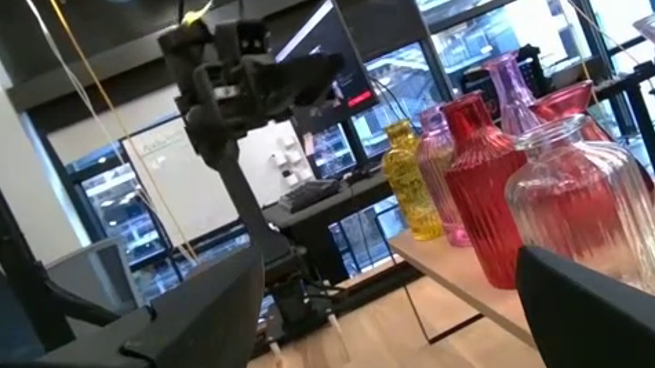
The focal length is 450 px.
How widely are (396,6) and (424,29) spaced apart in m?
0.291

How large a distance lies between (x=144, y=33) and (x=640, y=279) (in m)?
3.811

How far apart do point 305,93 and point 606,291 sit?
409mm

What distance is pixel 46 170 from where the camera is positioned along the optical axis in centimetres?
338.5

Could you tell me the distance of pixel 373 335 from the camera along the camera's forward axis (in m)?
0.654

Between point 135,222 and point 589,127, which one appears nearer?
point 589,127

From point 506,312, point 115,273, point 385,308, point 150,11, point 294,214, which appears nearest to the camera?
point 506,312

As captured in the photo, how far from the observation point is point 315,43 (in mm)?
1392

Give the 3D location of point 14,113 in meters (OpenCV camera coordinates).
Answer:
(-2.256, -0.507, 3.329)

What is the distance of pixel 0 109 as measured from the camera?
3320 mm

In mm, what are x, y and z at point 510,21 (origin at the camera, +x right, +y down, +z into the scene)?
(1522, -1349, 3627)

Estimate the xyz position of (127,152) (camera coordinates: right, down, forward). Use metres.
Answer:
(-1.516, -0.241, 3.479)

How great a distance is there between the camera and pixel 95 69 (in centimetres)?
347.6

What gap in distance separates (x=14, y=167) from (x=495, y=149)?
3871mm

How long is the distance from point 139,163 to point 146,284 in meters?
0.936

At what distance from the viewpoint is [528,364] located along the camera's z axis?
433 mm

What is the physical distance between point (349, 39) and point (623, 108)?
8.920 ft

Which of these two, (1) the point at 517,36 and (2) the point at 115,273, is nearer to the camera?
(2) the point at 115,273

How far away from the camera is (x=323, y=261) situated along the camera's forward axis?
1.181m

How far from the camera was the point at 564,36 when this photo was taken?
3.654 meters

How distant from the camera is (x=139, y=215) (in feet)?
11.525

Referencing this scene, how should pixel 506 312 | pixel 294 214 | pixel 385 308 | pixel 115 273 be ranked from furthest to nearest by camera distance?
1. pixel 115 273
2. pixel 294 214
3. pixel 385 308
4. pixel 506 312

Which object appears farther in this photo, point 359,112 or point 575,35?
point 575,35
